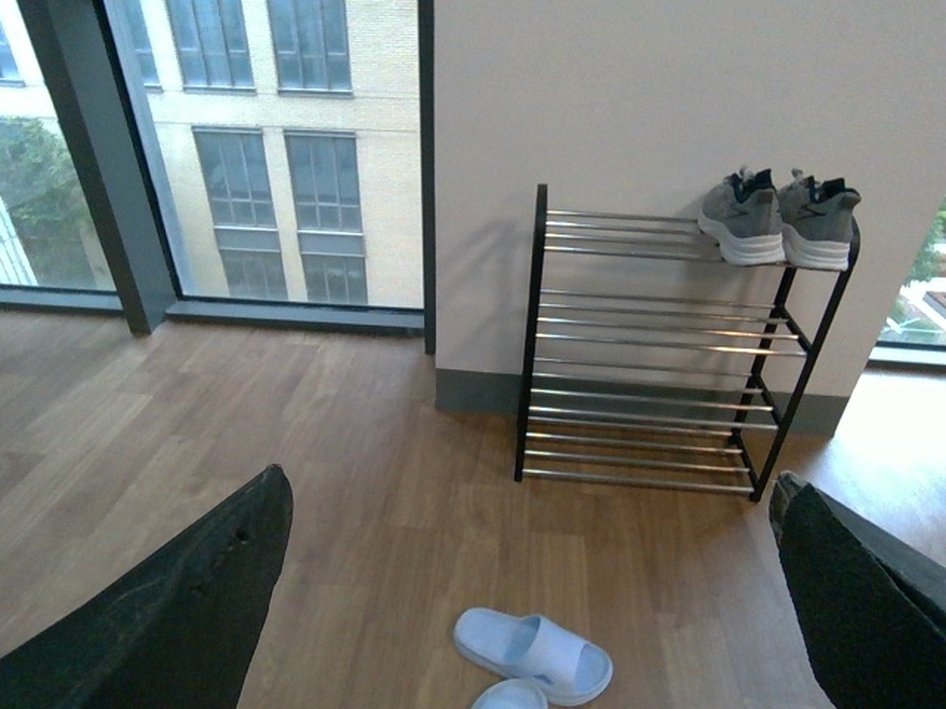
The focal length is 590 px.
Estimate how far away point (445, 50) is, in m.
0.895
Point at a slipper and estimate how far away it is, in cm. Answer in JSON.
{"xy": [532, 656], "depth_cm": 77.1}
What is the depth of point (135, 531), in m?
1.008
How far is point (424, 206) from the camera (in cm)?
142.3
